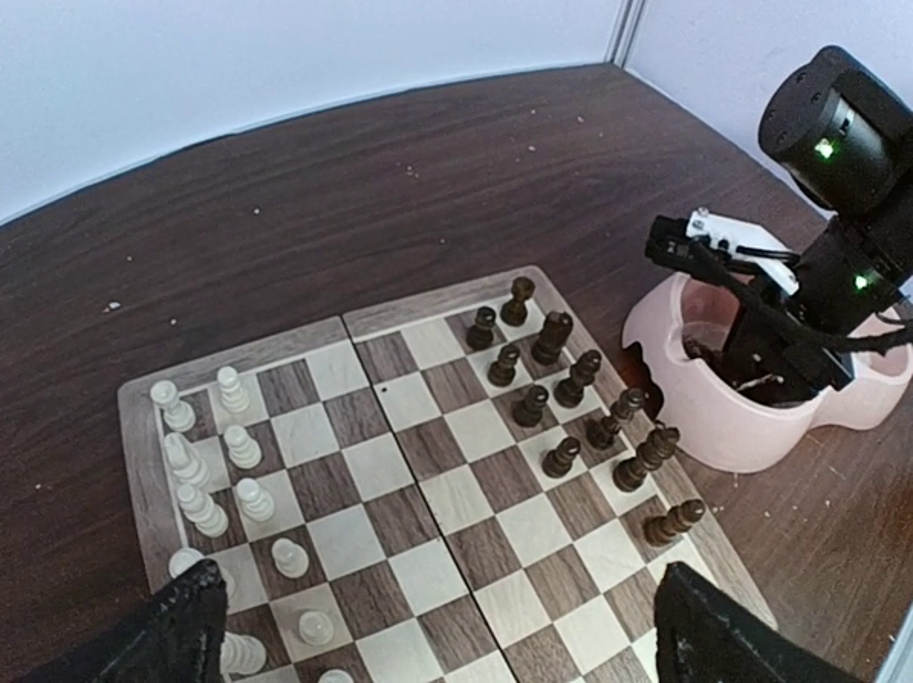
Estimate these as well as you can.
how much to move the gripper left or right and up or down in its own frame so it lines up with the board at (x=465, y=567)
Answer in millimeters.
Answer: Right: 12 mm, down: 108 mm.
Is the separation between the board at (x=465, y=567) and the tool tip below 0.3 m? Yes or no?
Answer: Yes.
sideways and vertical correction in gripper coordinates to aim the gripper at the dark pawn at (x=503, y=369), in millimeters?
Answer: Right: 34 mm, down: 50 mm.
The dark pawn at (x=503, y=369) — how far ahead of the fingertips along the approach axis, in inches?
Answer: 7.4 in.
